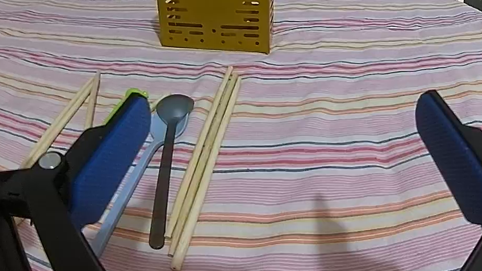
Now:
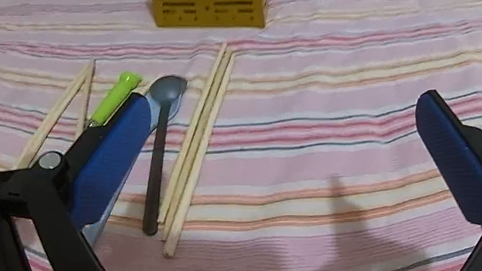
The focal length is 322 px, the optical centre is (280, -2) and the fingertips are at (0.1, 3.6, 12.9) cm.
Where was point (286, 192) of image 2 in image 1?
[291, 212]
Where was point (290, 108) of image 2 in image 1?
[296, 132]
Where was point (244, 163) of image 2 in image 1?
[251, 183]
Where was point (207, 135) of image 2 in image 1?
[214, 155]
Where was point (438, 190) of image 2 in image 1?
[439, 212]
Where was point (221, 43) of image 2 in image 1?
[227, 66]
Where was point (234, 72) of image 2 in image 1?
[240, 94]
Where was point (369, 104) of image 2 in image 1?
[372, 131]
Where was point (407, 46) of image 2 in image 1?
[409, 76]
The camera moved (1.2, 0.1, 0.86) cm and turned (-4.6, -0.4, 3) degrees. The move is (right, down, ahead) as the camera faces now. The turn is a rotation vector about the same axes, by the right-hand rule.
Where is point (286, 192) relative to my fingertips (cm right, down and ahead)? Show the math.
In image 1: (291, 212)
Lens distortion: too large to triangulate
Estimated depth ≈ 17.2 cm
Right of the camera ≈ 0.3 cm
Down from the camera ≈ 11.9 cm
Offset = (right, down, depth) − fingertips = (0.3, 11.9, 17.2) − (0.1, 3.6, 12.9) = (0.2, 8.3, 4.3) cm
Between the fingers? no
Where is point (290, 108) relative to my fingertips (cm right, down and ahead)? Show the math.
In image 1: (296, 132)
Lens distortion: small
With the camera's turn undone = (296, 132) rotated by (4.6, 0.4, -3) degrees = (304, 102)
Shift in x = 304 − 290 = 14 px
Pixels from centre = 304 − 280 = 24 px
Depth = (focal length × move right − pixels from centre × move ahead) / shift = (322 × 1.2 − 24 × 0.86) / 14 = (386.4 − 20.64) / 14 = 365.76 / 14 = 26.1 cm
Right of the camera ≈ 0.8 cm
Down from the camera ≈ 9.2 cm
Offset = (right, down, depth) − fingertips = (0.8, 9.2, 26.1) − (0.1, 3.6, 12.9) = (0.7, 5.6, 13.2) cm
Between the fingers? no
